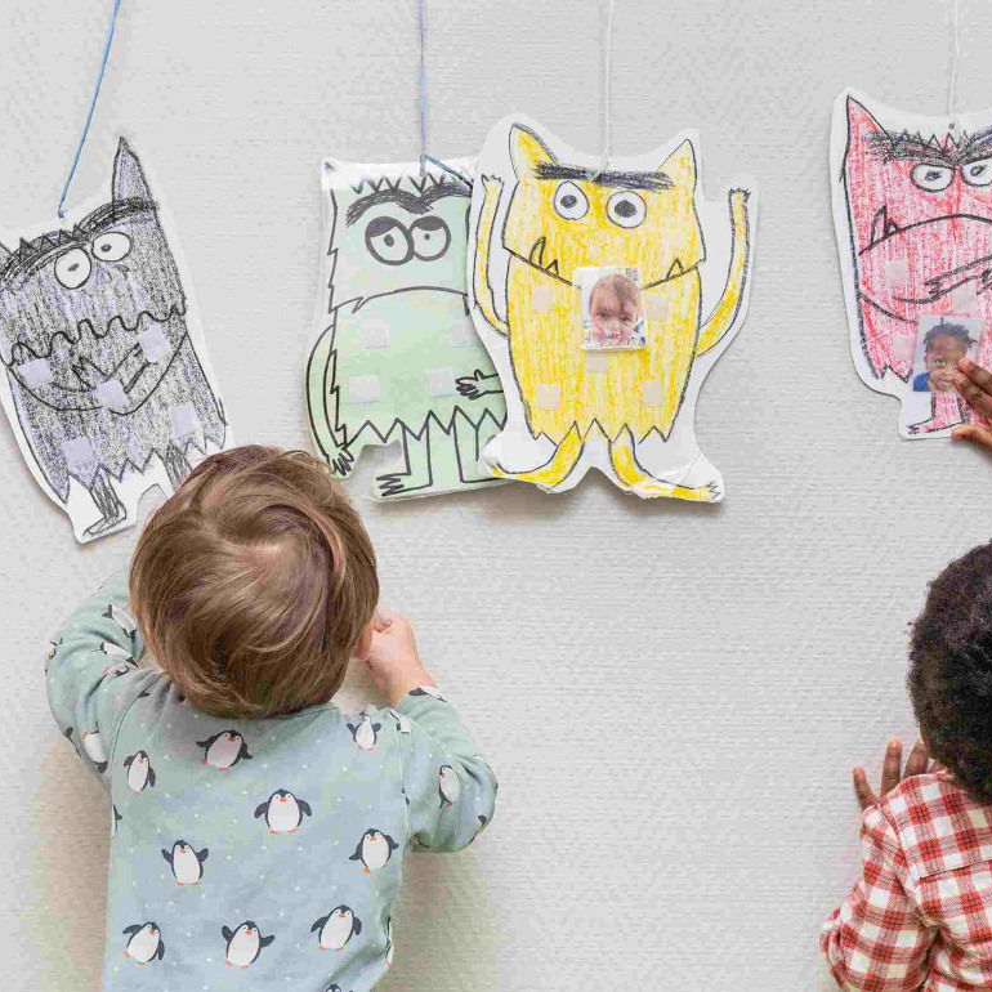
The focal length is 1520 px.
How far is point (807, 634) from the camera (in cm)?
108.5
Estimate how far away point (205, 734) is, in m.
0.92
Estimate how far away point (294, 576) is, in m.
0.88
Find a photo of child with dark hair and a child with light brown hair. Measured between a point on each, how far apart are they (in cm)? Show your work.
Photo of child with dark hair: pixel (938, 374), depth ≈ 109.3 cm
Child with light brown hair: pixel (257, 737), depth ≈ 92.1 cm
Offset in the image plane ≈ 50.8 cm
Depth offset = 109.3 - 92.1 = 17.2 cm
Distance = √(offset in the image plane² + depth offset²) = √(50.8² + 17.2²) = 53.6 cm
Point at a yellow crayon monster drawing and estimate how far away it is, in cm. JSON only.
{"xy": [552, 311], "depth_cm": 106.9}
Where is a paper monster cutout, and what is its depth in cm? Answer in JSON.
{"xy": [95, 349], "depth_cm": 107.1}
